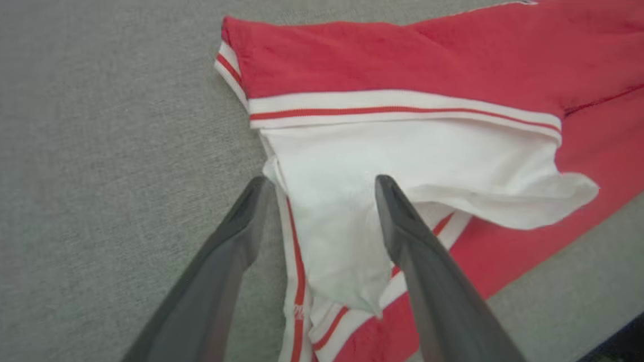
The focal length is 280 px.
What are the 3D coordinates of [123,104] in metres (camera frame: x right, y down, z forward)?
(-0.114, -0.044, 0.148)

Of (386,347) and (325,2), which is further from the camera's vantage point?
(325,2)

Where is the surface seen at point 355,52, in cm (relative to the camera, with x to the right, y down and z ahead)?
(2.0, -7.6, 15.9)

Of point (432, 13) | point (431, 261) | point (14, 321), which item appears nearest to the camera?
point (431, 261)

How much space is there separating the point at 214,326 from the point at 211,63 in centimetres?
15.0

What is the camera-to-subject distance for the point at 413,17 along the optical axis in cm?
18.5

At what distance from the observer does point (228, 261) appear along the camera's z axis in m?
0.071

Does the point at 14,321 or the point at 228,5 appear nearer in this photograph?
the point at 14,321

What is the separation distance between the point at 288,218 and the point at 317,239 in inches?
0.71

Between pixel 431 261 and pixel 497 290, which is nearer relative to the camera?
pixel 431 261

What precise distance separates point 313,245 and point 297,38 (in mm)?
117

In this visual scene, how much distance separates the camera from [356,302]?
126 mm

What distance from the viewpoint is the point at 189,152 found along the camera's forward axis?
0.476ft

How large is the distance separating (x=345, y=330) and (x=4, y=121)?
0.719ft

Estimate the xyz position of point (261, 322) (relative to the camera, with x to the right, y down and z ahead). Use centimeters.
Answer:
(-2.9, 6.8, 13.3)

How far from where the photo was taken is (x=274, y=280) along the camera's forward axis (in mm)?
137

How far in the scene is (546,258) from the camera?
155mm

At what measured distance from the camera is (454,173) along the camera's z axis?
0.152m

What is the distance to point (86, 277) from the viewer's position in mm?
126

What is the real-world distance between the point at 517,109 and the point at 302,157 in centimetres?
13.2

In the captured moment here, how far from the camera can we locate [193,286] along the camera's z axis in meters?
0.063

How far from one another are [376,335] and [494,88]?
0.155 m

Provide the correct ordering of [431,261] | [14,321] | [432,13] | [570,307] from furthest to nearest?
1. [432,13]
2. [570,307]
3. [14,321]
4. [431,261]
